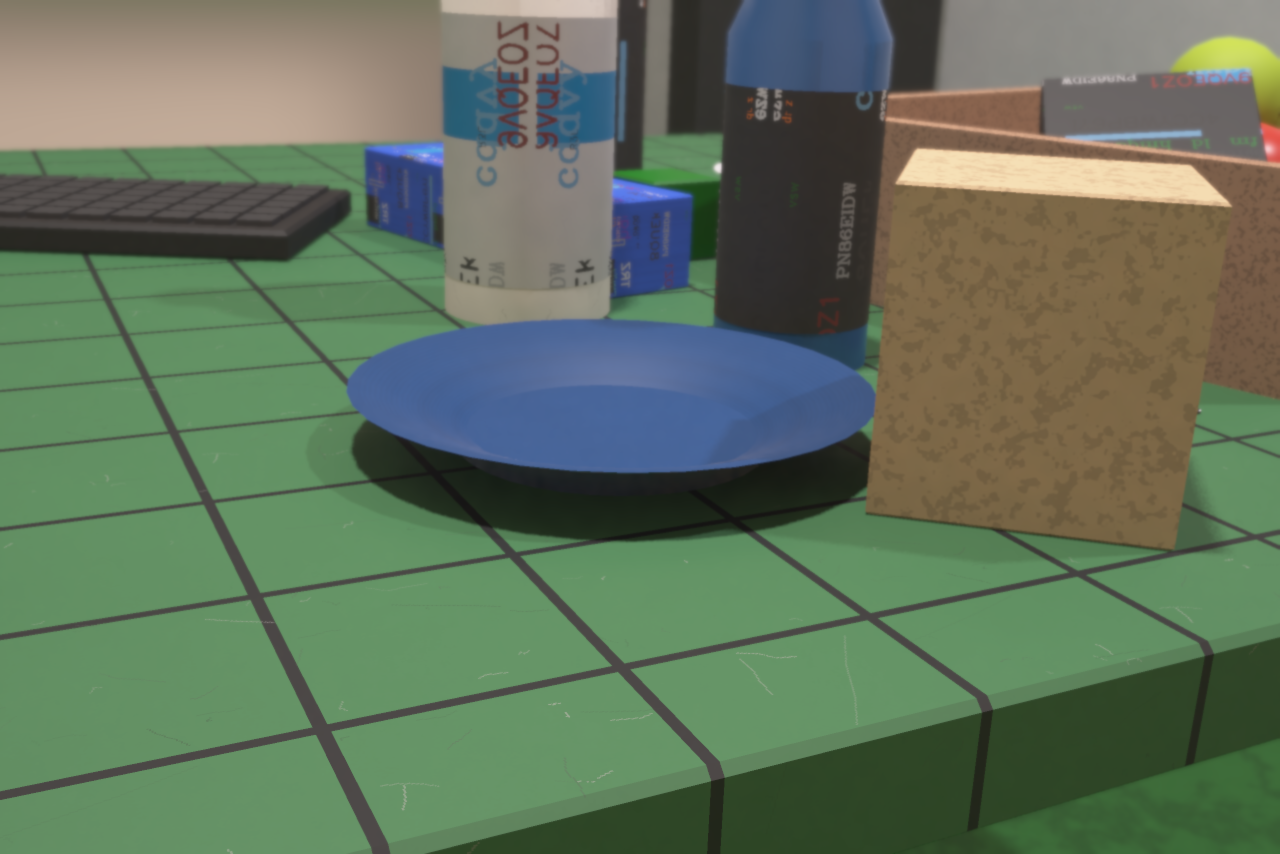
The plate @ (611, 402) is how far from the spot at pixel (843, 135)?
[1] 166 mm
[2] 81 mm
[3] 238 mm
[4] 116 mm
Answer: [4] 116 mm
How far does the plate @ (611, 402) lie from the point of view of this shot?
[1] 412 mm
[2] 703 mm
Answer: [1] 412 mm
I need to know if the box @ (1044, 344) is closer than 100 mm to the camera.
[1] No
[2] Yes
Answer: [1] No
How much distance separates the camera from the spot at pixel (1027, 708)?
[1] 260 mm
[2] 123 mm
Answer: [1] 260 mm
